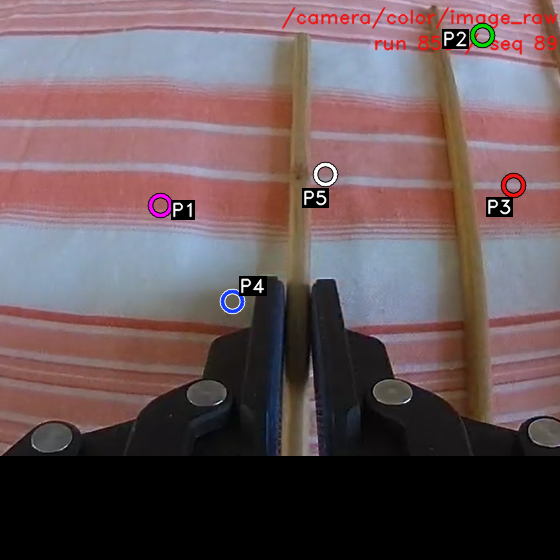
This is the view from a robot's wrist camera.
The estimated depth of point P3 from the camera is one hundred fifty-four millimetres.
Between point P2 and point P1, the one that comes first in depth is point P1.
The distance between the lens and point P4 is one hundred twenty-eight millimetres.
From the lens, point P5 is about one hundred fifty millimetres away.
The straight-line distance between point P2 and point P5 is one hundred five millimetres.
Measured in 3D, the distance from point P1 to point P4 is thirty-four millimetres.
